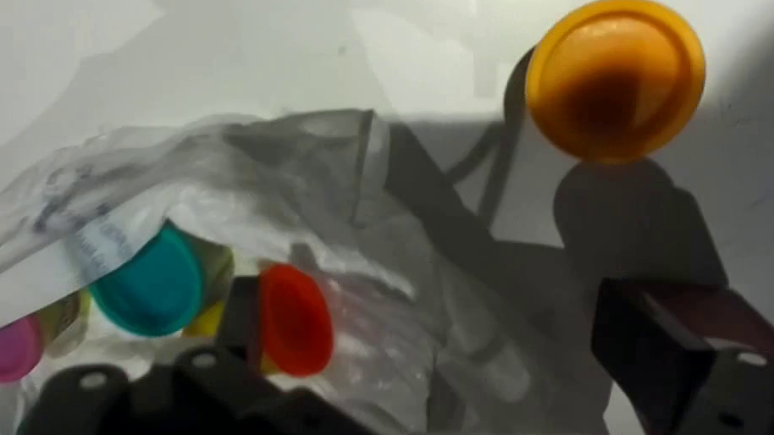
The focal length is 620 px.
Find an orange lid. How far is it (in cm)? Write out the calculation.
Pixel: (616, 79)
Opposite edges: (558, 21), (674, 137)
Apparent size = sqrt((674 - 558)^2 + (137 - 21)^2) = 164 px
Real size: about 5.1 cm
Depth = focal length * real size / apparent size = 620 * 5.1 / 164 = 19.3 cm
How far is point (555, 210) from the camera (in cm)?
26.4
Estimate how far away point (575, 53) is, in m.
0.19
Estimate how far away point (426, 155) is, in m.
0.27
